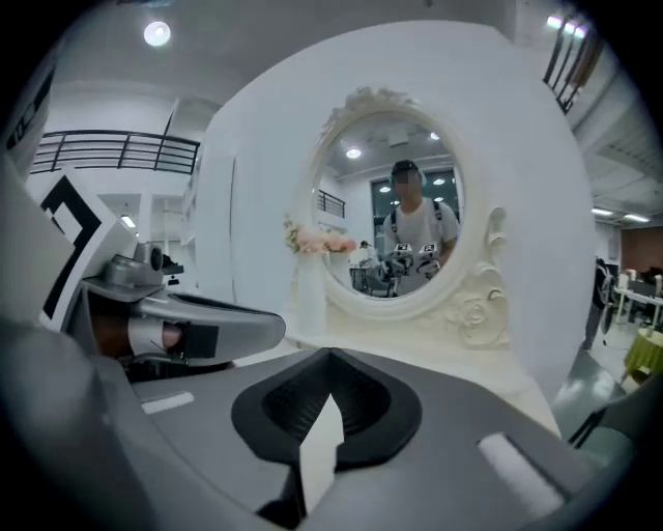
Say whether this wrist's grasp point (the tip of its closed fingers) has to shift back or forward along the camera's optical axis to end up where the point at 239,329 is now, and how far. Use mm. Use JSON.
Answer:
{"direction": "back", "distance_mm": 22}

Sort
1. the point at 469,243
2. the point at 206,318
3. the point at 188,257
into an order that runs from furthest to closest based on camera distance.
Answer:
the point at 188,257 > the point at 469,243 > the point at 206,318

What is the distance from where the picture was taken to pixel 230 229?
1.00m

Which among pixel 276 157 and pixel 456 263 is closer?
pixel 456 263

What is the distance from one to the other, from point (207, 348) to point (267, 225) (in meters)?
0.76

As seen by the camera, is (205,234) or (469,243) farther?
(205,234)

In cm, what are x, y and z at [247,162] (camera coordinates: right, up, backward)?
(-56.9, 71.4, -86.2)

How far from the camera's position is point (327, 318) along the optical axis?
1.603ft

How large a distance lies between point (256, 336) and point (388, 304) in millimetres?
359

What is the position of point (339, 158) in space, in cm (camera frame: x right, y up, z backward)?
(2.7, 39.2, -49.0)

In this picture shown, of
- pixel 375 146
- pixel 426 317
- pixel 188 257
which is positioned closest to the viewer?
pixel 426 317

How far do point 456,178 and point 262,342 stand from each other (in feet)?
1.60

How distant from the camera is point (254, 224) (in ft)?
2.68

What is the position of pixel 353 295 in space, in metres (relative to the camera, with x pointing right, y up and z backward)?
(0.066, -0.080, -0.459)

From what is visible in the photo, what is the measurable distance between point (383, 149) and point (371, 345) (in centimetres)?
57.7

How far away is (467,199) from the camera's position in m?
0.28

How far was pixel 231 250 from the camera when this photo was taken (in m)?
1.01

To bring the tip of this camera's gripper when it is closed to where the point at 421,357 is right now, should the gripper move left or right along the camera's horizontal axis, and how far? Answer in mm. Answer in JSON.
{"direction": "right", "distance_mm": 207}

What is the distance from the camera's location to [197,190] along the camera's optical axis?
79.4cm

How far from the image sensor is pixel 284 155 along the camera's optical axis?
633 mm

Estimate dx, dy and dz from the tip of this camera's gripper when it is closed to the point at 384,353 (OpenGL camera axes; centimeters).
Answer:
(13.1, -14.5, -22.2)

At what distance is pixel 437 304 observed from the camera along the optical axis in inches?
12.52

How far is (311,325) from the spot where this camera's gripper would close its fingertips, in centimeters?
34.2

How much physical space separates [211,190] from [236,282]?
682mm

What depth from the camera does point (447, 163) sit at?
30.4 cm

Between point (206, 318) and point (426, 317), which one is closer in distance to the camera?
point (206, 318)

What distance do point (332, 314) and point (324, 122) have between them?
25.91 inches
